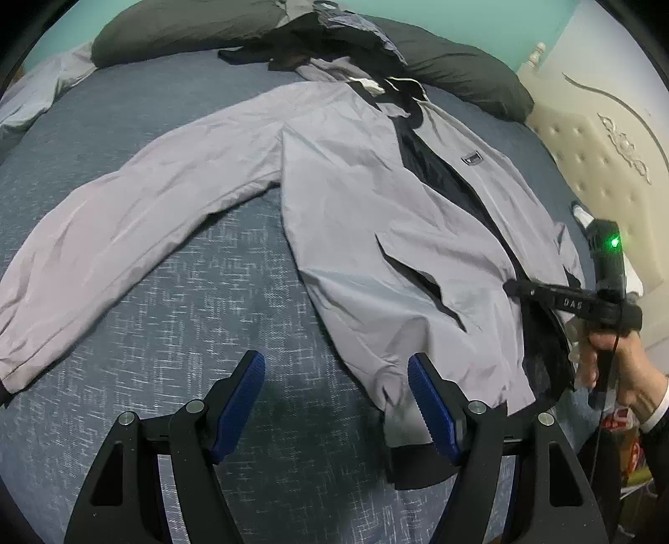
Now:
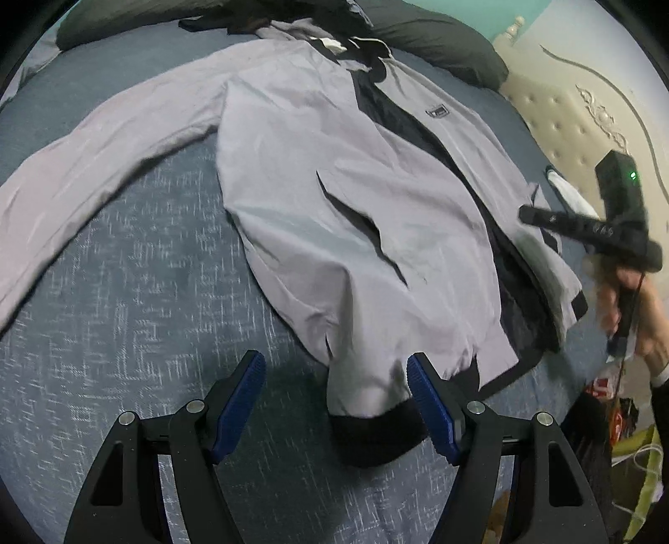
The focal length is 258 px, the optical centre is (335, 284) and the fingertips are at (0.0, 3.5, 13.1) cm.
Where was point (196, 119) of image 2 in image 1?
[257, 173]
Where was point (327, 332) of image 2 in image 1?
[385, 381]
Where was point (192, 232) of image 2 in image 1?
[260, 289]
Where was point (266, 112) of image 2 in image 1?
[324, 170]
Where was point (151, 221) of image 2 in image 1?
[220, 276]
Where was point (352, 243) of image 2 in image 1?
[413, 299]
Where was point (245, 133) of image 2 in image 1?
[309, 194]
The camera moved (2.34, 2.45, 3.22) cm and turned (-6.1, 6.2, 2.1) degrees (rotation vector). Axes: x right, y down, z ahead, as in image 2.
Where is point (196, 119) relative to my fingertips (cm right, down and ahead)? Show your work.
Match in image 1: (257, 173)
Lens distortion: too large to triangulate
Depth ≈ 18.4 cm
Right of the camera ≈ -13.4 cm
Down from the camera ≈ -16.0 cm
From the fingertips = (right, down, depth) − fingertips = (-13.4, -16.0, 18.4) − (0.0, 3.5, 13.1) = (-13.4, -19.5, 5.3) cm
Is that point where the fingertips would close? no
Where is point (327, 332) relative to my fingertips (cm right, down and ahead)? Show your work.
Match in image 1: (385, 381)
Lens distortion: too large to triangulate
Depth ≈ 16.5 cm
Right of the camera = (x − centre x) × depth / focal length = (327 − 335) × 16.5 / 258 = -0.5 cm
Down from the camera = (y − centre y) × depth / focal length = (332 − 284) × 16.5 / 258 = 3.1 cm
From the fingertips = (right, down, depth) − fingertips = (-0.5, 3.1, 16.5) − (0.0, 3.5, 13.1) = (-0.5, -0.4, 3.4) cm
Is that point where the fingertips would close? no
